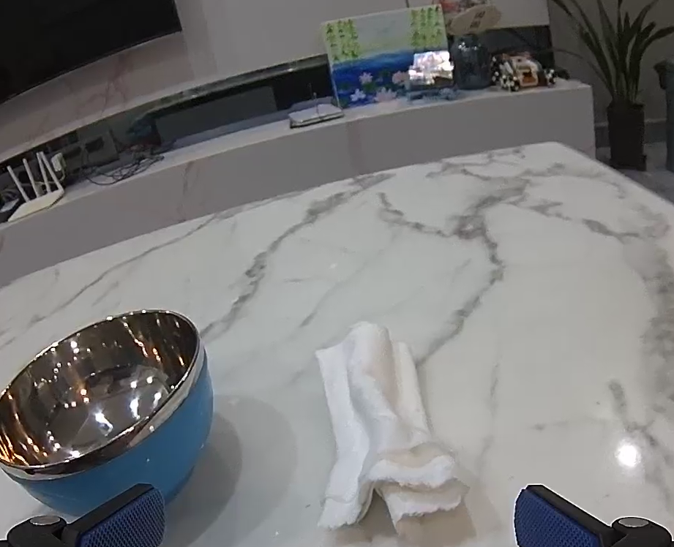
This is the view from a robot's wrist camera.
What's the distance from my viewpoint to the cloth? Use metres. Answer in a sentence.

The camera is separated from the cloth by 0.23 metres.

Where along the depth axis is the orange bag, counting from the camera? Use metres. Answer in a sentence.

This photo doesn't show any orange bag.

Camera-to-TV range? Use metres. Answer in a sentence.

The camera is separated from the TV by 1.34 metres.

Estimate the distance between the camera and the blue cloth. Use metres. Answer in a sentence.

I don't see the blue cloth anywhere in the frame.

